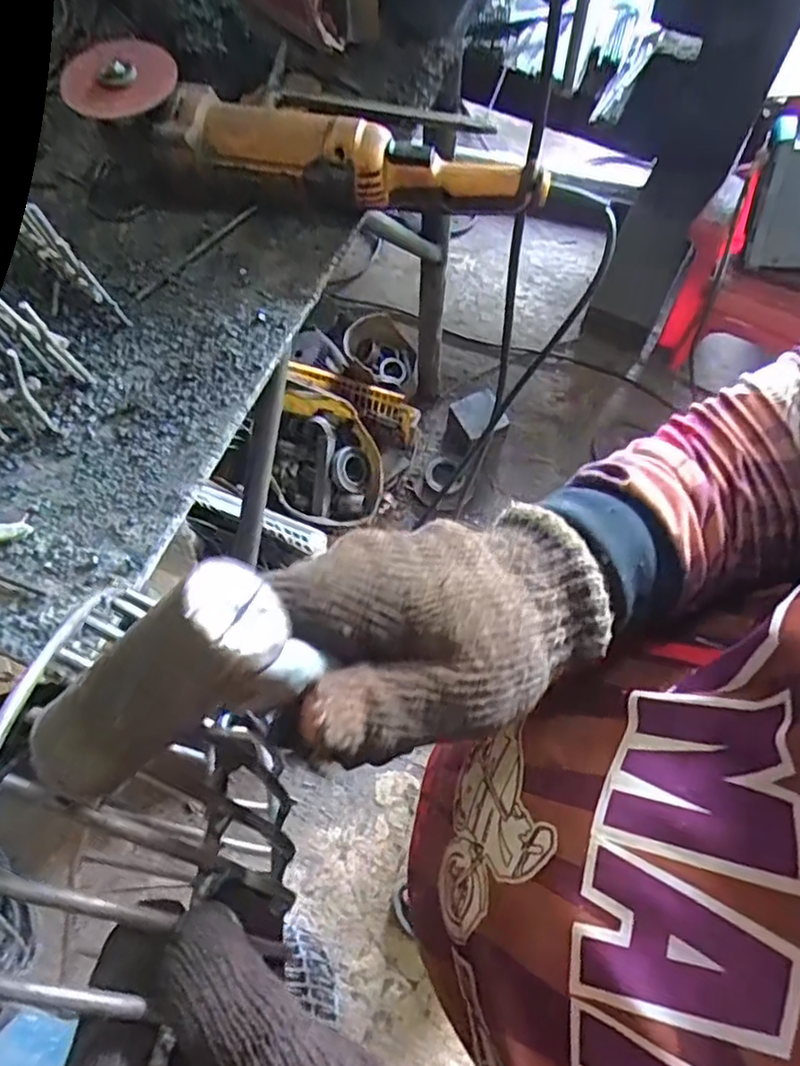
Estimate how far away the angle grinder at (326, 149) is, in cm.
53.6
